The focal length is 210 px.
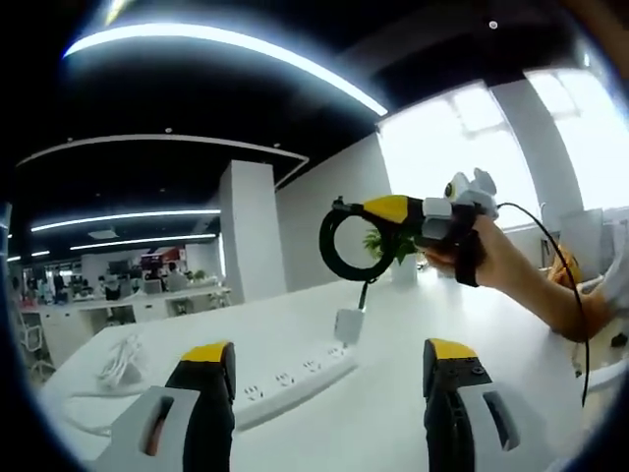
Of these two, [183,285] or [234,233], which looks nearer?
[234,233]

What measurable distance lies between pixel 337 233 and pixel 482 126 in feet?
8.320

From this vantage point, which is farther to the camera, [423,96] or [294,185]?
[294,185]

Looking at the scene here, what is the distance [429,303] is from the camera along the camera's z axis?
510 millimetres

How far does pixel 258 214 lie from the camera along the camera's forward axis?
9.298 ft

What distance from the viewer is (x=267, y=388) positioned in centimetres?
19.6

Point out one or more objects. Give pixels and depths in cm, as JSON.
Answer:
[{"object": "white desk", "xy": [393, 413], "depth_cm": 15.4}, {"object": "white charger", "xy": [348, 325], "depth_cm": 23.6}, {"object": "white power strip", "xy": [284, 382], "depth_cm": 21.2}, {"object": "potted plant", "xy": [406, 264], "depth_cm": 88.9}]

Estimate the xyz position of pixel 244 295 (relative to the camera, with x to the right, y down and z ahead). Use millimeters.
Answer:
(-1031, 607, 2490)

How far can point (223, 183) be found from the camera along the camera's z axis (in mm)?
2897

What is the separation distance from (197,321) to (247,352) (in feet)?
1.424

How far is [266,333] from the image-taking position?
48.2 cm

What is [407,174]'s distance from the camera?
7.528ft

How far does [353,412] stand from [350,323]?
108mm

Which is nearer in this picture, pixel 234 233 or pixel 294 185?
pixel 234 233

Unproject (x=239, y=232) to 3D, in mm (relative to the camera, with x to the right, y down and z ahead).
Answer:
(-1130, -206, 2597)

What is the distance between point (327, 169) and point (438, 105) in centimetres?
200.7

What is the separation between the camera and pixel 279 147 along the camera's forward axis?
9.351 ft

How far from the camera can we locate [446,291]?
0.585 metres
